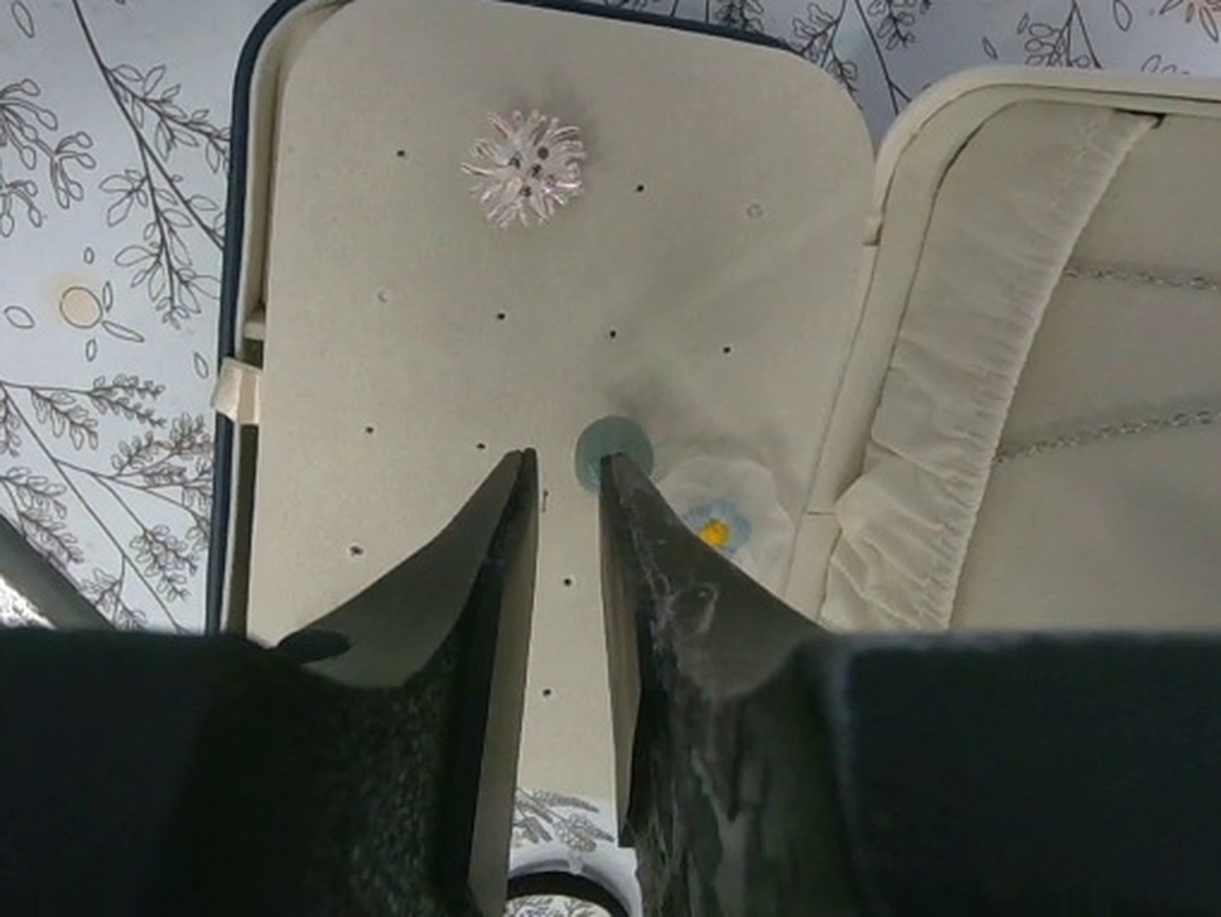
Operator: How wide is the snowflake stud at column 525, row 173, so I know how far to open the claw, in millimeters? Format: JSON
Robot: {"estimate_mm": 19}
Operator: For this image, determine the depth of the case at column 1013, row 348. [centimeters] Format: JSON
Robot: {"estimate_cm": 14.6}
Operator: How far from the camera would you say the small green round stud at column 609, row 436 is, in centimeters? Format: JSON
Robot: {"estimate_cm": 16.6}
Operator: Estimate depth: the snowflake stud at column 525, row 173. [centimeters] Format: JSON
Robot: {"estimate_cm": 15.8}
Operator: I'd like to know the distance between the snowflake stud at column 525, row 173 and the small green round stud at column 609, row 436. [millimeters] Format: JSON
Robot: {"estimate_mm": 48}
